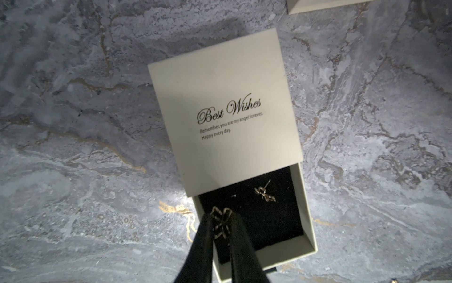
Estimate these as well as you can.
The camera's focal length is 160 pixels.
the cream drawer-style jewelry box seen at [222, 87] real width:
3.0 inches
